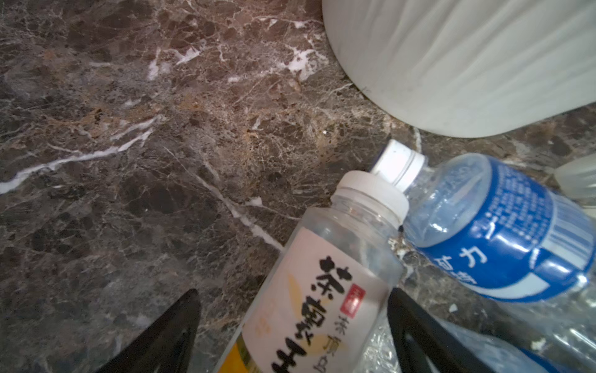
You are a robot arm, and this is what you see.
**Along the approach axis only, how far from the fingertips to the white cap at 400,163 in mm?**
43

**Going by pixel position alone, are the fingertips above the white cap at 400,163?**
no

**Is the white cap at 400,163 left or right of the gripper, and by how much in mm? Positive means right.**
60

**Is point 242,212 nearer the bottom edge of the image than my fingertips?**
no

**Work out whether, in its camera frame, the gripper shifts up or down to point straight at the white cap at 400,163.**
up

